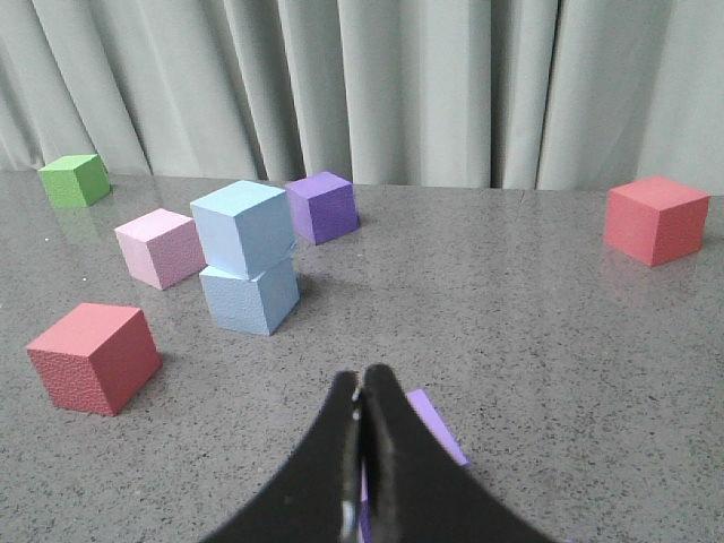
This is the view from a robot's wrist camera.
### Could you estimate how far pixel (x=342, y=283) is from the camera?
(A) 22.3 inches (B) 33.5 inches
A

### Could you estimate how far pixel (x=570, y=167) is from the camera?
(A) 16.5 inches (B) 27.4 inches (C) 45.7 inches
B

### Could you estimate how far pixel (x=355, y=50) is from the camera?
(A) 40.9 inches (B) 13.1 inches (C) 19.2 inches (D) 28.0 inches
D

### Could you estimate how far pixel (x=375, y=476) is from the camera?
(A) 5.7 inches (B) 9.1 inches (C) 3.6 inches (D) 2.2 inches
C

